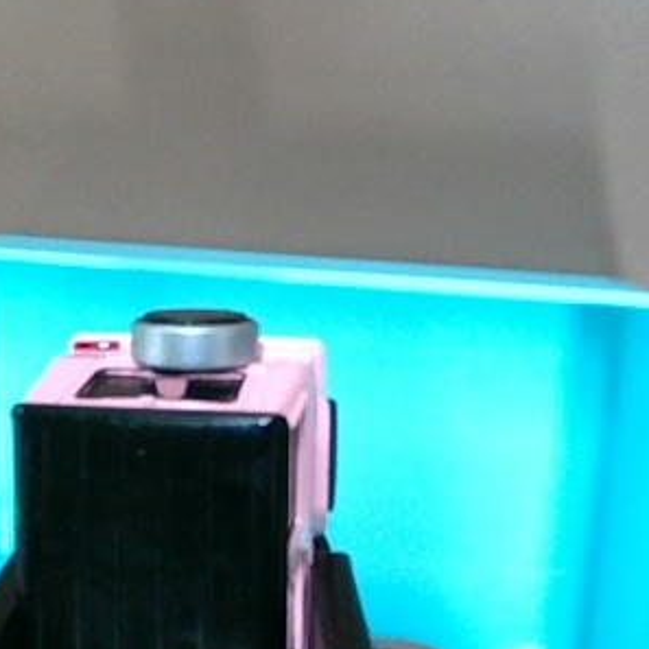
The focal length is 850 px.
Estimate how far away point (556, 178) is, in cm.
33.7
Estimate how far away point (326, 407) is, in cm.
15.7
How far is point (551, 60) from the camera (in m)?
0.33
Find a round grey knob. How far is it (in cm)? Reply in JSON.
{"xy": [178, 339], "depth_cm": 13.4}
